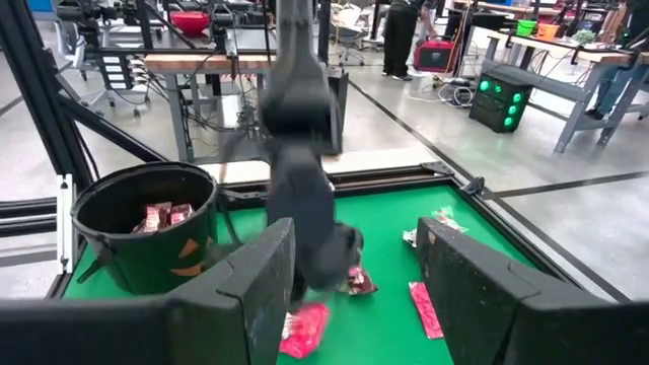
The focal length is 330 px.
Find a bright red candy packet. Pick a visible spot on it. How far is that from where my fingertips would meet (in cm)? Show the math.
Where the fingertips would meet: pixel (354, 238), depth ≈ 10.9 cm
Bright red candy packet: pixel (309, 322), depth ≈ 42.7 cm
Ahead = object depth - fingertip depth = 42.7 - 10.9 = 31.8 cm
Right of the fingertips ≈ -2.7 cm
Down from the fingertips ≈ 16.4 cm
Straight-line distance = sqrt(ahead^2 + right^2 + down^2) = sqrt(31.8^2 + (-2.7)^2 + 16.4^2) = 35.9 cm
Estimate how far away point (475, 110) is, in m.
3.48
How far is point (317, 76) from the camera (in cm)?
33.7
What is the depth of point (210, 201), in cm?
42.9
